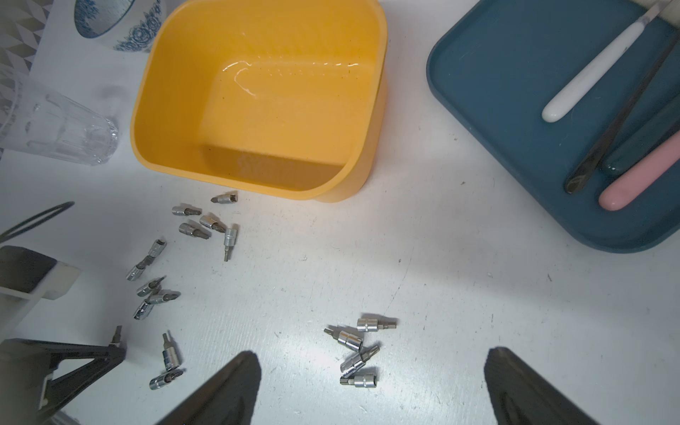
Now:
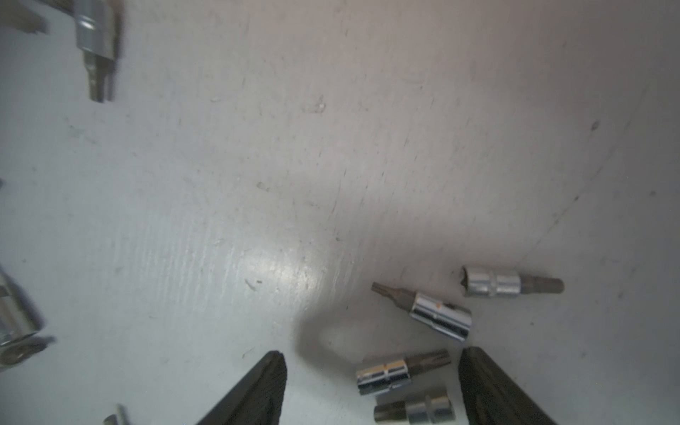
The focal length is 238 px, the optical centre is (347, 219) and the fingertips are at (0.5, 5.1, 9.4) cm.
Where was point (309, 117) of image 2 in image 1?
[301, 262]
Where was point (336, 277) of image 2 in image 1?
[311, 328]
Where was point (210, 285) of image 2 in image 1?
[259, 335]
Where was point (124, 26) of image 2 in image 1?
[238, 234]
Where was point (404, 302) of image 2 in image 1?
[335, 337]
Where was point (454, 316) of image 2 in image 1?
[353, 341]
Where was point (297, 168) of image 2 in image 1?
[296, 282]
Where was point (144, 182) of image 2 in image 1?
[237, 290]
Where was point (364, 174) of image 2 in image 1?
[321, 283]
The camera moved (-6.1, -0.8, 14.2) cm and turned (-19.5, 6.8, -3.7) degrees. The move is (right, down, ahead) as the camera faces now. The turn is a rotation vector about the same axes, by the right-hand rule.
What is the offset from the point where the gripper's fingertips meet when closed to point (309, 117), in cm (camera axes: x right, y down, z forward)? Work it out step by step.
Same point in image 1: (301, 262)
Lens distortion: small, but non-square pixels can throw off triangulation
Depth by eye ≈ 9.0 cm
Right of the camera ≈ -1.5 cm
Down from the camera ≈ -3.6 cm
Offset = (right, down, depth) - fingertips = (-1.5, -3.6, 9.0) - (0.5, 5.1, 9.4) = (-2.0, -8.7, -0.4) cm
Is that point where the fingertips would close? no
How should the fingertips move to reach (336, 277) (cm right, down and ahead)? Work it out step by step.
Same point in image 1: (311, 328)
Lens distortion: small
Without the rotation = (311, 328) rotated by (19.5, -6.8, 3.7) degrees = (282, 239)
Shift in x = 282 - 336 = -54 px
Pixels from centre = 282 - 347 = -65 px
Depth = (focal length × move right - pixels from centre × move ahead) / shift = (238 × (-6.1) - (-65) × 14.2) / (-54) = (-1451.8 - (-923)) / (-54) = -528.8 / (-54) = 9.8 cm
Right of the camera = (x - centre x) × depth / focal length = (336 - 347) × 9.8 / 238 = -0.5 cm
Down from the camera = (y - centre y) × depth / focal length = (277 - 219) × 9.8 / 238 = 2.4 cm
Offset = (right, down, depth) - fingertips = (-0.5, 2.4, 9.8) - (0.5, 5.1, 9.4) = (-1.0, -2.7, 0.4) cm
Is that point where the fingertips would close? no
